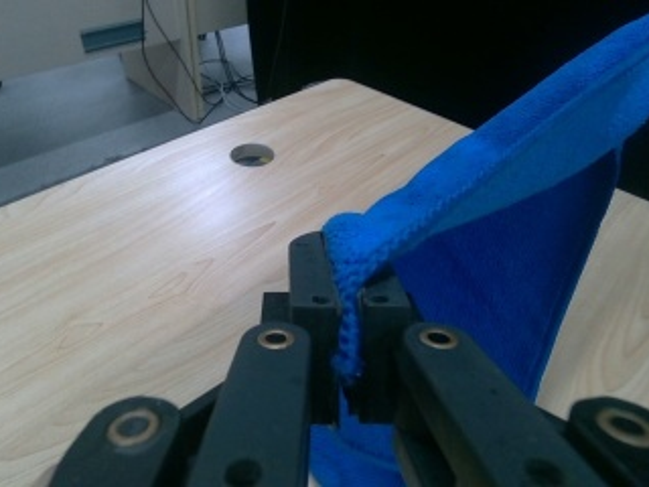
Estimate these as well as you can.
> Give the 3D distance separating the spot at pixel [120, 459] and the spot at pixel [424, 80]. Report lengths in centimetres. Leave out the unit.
112.4
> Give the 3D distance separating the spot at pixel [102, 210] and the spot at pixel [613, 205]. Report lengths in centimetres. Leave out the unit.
51.2
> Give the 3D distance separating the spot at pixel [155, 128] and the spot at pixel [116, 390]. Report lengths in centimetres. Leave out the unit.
156.8
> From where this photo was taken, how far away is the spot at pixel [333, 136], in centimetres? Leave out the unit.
53.4
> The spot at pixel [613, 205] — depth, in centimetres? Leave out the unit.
47.8
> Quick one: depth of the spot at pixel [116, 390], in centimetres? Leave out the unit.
26.8
